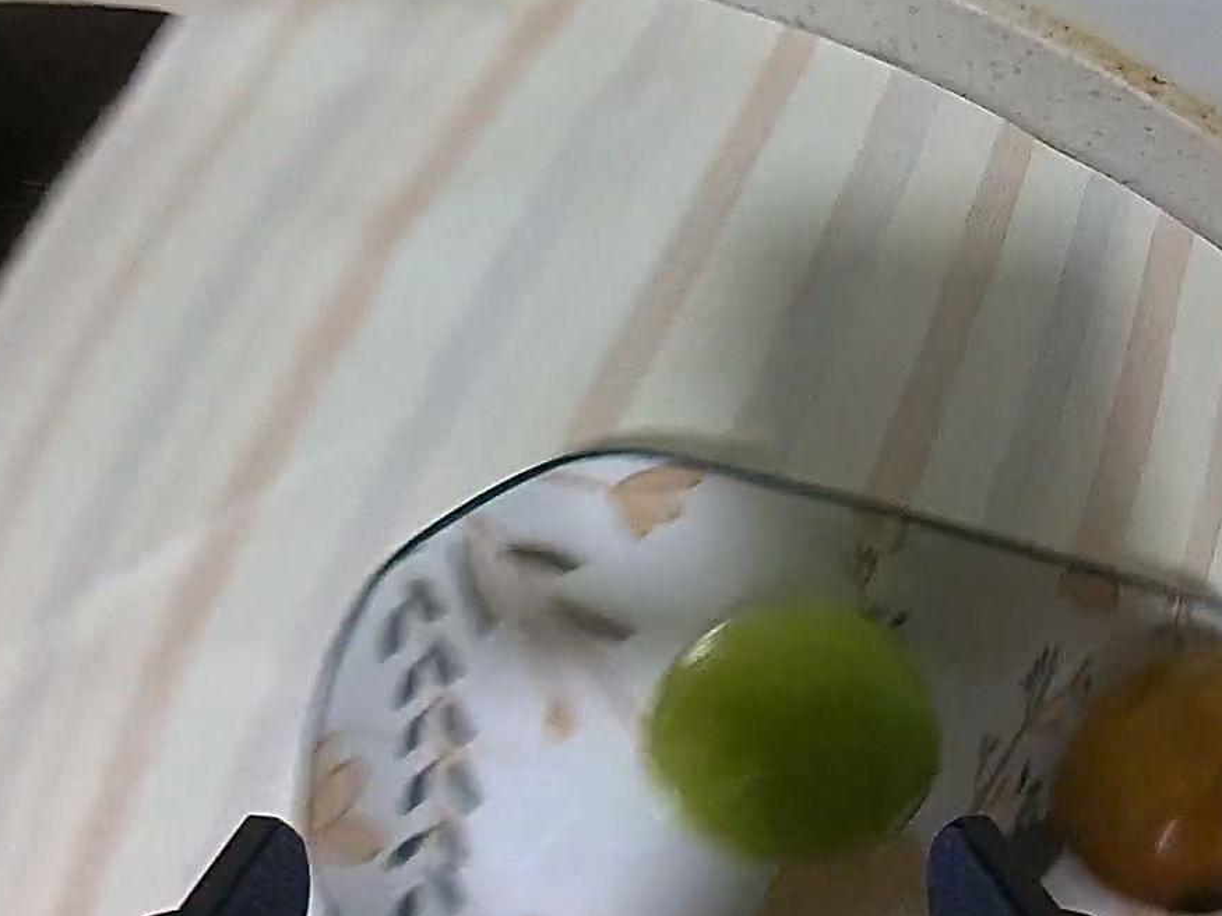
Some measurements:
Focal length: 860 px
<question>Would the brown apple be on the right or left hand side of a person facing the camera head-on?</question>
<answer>left</answer>
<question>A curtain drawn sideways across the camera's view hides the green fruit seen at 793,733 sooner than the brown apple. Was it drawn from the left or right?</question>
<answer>left</answer>
